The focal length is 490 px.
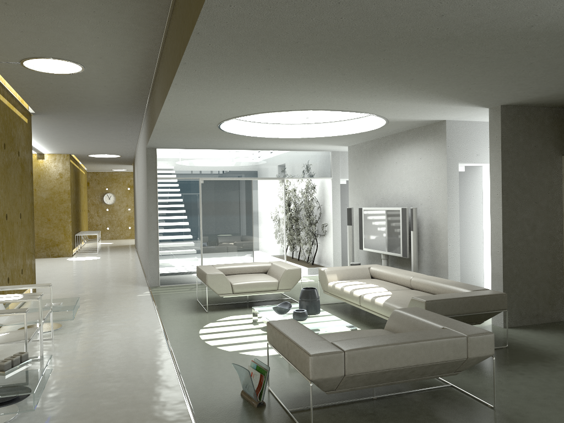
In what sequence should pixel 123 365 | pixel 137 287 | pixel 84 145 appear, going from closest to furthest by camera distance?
pixel 123 365
pixel 137 287
pixel 84 145

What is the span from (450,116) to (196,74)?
12.6 ft

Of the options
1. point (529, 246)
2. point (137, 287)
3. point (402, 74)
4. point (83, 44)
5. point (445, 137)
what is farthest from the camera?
point (137, 287)

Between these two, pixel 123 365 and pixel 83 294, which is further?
pixel 83 294

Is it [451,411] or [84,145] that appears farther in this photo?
[84,145]

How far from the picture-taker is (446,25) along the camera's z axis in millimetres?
3177

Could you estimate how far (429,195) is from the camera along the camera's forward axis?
287 inches

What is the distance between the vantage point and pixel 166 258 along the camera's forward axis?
9592 mm

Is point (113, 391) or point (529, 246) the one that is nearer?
point (113, 391)

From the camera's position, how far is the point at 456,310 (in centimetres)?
494

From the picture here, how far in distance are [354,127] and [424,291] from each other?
10.1ft

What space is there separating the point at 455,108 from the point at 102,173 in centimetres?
2041

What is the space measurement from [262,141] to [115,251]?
1032cm

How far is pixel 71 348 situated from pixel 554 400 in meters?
4.73

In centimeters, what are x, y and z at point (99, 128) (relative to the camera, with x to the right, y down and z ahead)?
(-398, -182, 1068)

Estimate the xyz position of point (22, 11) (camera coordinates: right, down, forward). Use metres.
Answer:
(-2.29, -1.76, 4.30)

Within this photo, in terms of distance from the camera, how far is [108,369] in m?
4.70

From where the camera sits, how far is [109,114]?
30.1 ft

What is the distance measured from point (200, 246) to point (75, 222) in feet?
30.2

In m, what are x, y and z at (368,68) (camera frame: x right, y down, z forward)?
(0.74, -1.22, 4.17)

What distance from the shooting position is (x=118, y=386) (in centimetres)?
425

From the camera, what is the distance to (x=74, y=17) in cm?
448

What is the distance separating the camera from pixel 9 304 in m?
6.48
